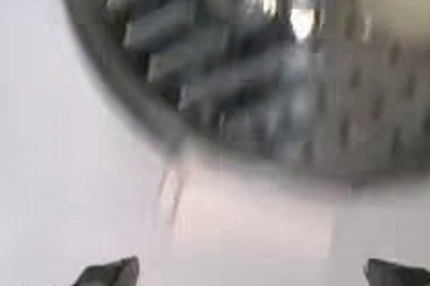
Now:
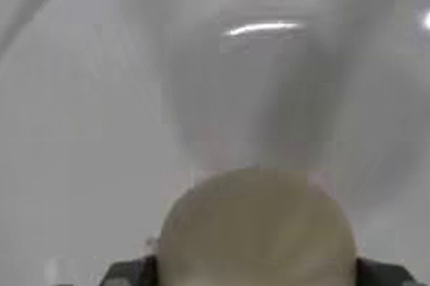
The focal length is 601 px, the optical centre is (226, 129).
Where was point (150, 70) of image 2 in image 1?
out of view
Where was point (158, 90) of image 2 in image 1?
out of view
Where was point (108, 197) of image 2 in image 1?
out of view
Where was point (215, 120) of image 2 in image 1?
out of view
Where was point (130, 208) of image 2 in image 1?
out of view
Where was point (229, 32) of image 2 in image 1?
out of view
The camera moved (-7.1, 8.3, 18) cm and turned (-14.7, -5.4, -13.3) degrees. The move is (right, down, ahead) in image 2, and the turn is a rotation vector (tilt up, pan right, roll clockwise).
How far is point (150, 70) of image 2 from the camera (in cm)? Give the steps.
Match in image 1: out of view, so can't triangulate
Estimated depth: about 30.2 cm
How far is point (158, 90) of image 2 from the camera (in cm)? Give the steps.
Match in image 1: out of view, so can't triangulate
Estimated depth: about 30.5 cm
